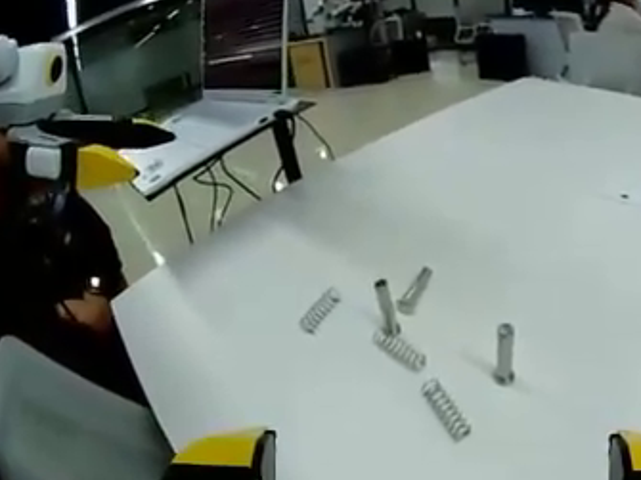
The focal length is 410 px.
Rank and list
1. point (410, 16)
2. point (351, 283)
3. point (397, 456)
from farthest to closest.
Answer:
point (410, 16), point (351, 283), point (397, 456)

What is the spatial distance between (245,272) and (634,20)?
2.61 meters

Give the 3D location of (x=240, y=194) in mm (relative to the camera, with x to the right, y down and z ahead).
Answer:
(-582, -324, 2848)

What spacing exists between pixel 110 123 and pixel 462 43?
5610 mm

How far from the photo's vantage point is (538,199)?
478mm

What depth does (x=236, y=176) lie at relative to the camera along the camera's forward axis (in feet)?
10.29

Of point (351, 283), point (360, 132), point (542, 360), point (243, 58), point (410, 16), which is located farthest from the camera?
point (410, 16)

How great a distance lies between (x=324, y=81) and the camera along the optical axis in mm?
4991

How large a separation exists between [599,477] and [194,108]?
34.25 inches

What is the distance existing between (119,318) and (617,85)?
136.8cm

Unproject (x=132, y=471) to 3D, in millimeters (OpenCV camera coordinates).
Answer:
(-176, 187, 281)

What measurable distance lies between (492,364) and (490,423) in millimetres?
58

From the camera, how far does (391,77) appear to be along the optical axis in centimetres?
491.1

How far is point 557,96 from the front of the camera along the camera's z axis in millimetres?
859

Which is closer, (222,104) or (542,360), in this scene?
(542,360)

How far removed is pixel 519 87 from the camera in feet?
3.19

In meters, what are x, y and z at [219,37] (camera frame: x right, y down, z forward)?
(-0.220, -0.387, 0.707)

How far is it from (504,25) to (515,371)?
4756 mm

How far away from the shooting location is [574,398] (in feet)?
0.79

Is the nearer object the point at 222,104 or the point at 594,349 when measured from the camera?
the point at 594,349

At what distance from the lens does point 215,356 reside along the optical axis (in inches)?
15.81

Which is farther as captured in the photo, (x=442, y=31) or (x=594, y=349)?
(x=442, y=31)

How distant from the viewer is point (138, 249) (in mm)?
2574
